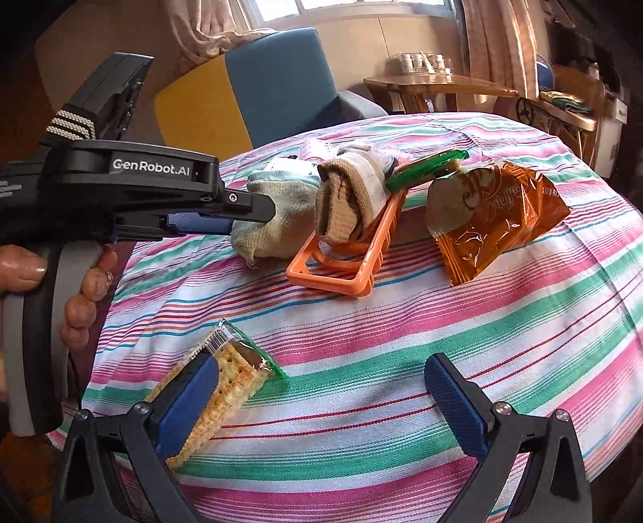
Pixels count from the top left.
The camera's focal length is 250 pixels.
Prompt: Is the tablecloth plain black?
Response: No, it has multicoloured stripes.

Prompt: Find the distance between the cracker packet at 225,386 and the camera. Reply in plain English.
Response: Estimated at 109 mm.

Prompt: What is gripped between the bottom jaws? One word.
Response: Nothing

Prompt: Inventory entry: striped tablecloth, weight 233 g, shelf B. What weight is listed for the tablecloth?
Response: The listed weight is 233 g.

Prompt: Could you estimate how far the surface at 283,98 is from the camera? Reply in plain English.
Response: 722 mm from the camera.

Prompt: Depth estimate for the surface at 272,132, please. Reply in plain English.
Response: Close to 806 mm.

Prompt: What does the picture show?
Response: A table with a striped cloth holds snack packets and an orange basket of rolled fabric items, with gripper jaws in front and a hand holding a black device at the left.

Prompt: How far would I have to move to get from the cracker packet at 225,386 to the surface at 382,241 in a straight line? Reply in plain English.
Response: Straight line: 116 mm.

